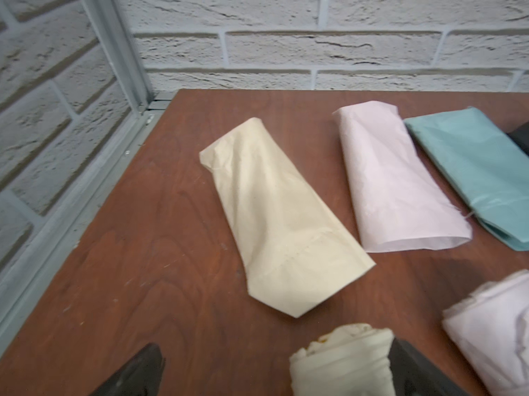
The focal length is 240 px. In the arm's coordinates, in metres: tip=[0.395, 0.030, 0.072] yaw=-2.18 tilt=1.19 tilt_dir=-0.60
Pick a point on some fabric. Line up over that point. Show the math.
Fabric: pixel (302, 258)
Going straight down, the gripper lands at: (281, 378)
Gap right in the image: about 0.016 m
Gap up in the image: about 0.062 m
Image right, in the arm's axes = (cos(yaw), sin(yaw)) = (cos(-2.18), sin(-2.18)) = (-0.572, -0.820)
Image up, in the arm's axes = (-sin(yaw), cos(yaw)) = (0.820, -0.572)
Move = gap right * image right + gap up * image up = 0.016 * (-0.572, -0.820) + 0.062 * (0.820, -0.572) = (0.042, -0.049) m
New position = tip + move = (0.395, 0.030) + (0.042, -0.049) = (0.437, -0.019) m
Distance to move = sqrt(0.042^2 + (-0.049)^2) = 0.065 m
Already lined up (within 0.02 m)? 0.065 >= 0.02, so no
